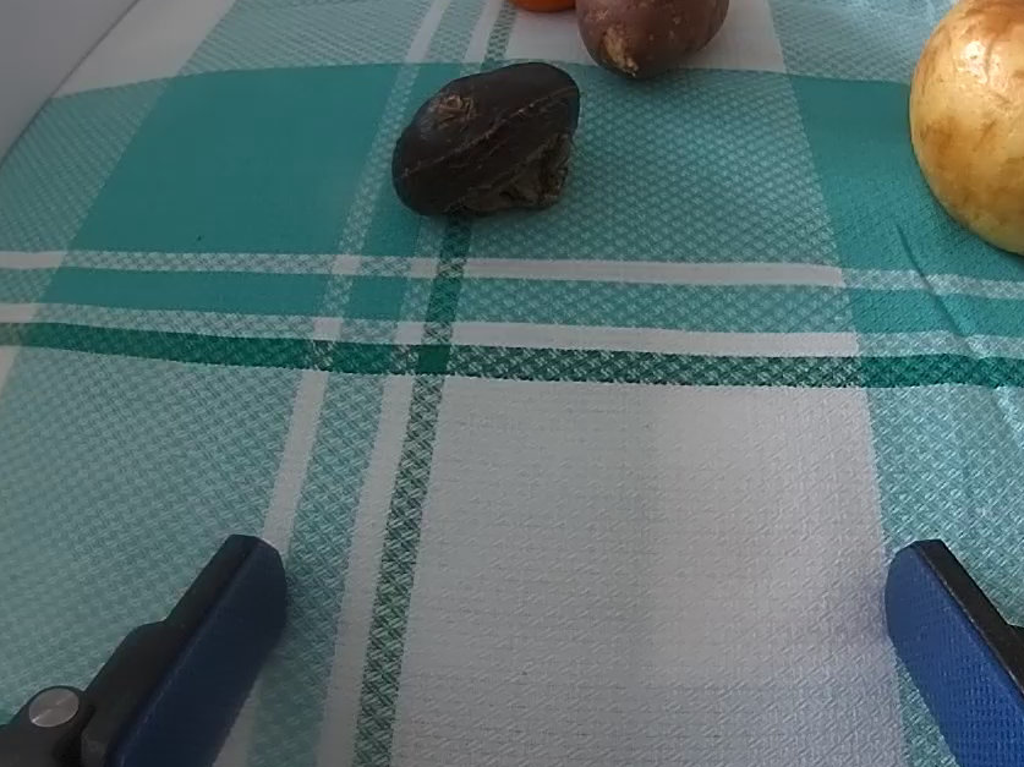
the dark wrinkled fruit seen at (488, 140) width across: 1.4in
